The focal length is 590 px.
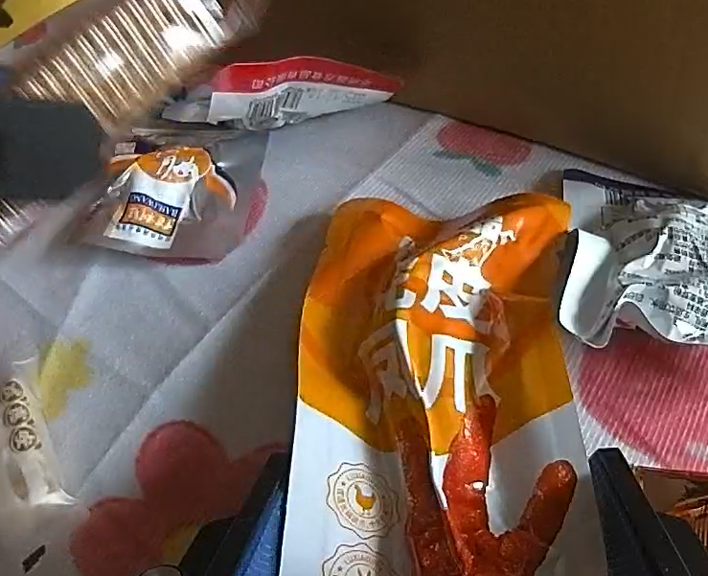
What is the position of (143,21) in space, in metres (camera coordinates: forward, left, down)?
(0.117, 0.049, -0.059)

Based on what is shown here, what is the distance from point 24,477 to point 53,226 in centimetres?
11.4

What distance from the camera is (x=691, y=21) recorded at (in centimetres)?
13.2

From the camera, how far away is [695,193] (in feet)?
0.557

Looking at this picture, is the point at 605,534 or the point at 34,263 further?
the point at 34,263

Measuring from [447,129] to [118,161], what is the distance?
12.3 centimetres

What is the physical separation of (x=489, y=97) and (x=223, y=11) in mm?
103

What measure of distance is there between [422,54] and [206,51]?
0.096 m

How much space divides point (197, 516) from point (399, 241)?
0.085 meters

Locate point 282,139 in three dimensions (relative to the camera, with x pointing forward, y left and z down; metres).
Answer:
(0.220, 0.028, -0.056)

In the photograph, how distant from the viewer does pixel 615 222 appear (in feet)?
0.500

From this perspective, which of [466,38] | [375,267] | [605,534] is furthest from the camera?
[466,38]

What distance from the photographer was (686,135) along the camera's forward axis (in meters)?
0.158

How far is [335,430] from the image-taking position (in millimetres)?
122

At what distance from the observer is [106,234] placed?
0.178m

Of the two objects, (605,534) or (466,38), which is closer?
(605,534)

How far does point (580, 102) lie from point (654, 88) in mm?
27

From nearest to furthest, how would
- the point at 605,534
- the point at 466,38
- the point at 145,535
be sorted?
the point at 605,534 < the point at 145,535 < the point at 466,38

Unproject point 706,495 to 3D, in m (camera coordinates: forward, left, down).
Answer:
(0.097, -0.069, 0.041)

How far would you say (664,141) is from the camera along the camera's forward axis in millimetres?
165

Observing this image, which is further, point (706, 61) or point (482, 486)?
point (706, 61)

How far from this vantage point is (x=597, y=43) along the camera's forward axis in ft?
0.514

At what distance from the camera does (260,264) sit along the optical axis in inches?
6.92
